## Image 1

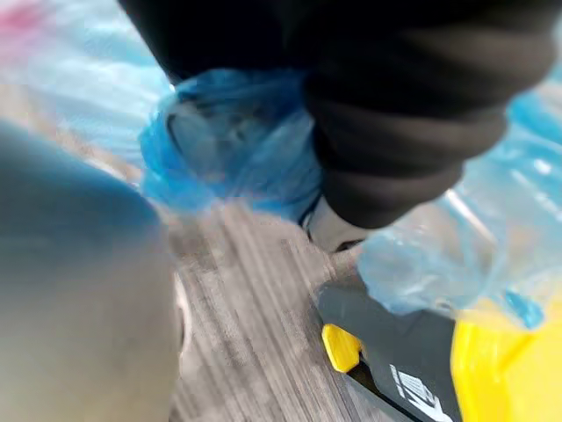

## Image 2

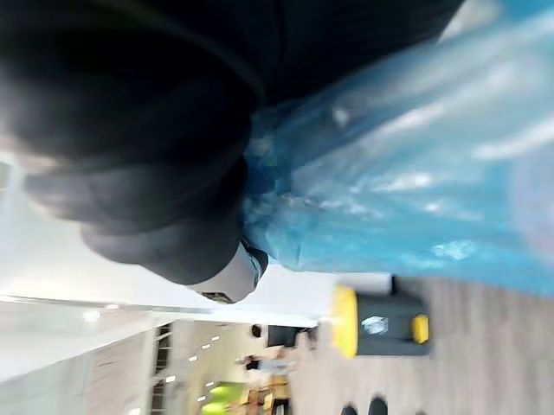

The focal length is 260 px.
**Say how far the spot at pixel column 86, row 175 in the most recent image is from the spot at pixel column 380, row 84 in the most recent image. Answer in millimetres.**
Roughly 85 millimetres in a straight line.

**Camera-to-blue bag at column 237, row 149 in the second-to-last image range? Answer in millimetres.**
It's about 92 millimetres away.

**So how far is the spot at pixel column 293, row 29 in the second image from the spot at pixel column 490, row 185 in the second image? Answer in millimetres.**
It comes to 73 millimetres.

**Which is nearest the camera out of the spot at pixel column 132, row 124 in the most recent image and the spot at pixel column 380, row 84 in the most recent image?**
Should be the spot at pixel column 132, row 124 in the most recent image.

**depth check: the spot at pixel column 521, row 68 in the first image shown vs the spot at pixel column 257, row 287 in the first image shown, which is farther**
My answer is the spot at pixel column 257, row 287 in the first image shown.

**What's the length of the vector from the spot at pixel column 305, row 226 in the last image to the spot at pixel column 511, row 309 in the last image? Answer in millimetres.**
Roughly 1124 millimetres.

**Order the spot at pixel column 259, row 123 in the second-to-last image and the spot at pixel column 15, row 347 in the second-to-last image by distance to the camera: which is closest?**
The nearer one is the spot at pixel column 259, row 123 in the second-to-last image.

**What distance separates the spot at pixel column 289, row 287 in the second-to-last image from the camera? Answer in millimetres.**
The camera is 663 millimetres from the spot at pixel column 289, row 287 in the second-to-last image.

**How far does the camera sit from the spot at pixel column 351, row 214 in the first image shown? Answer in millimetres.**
Close to 78 millimetres.

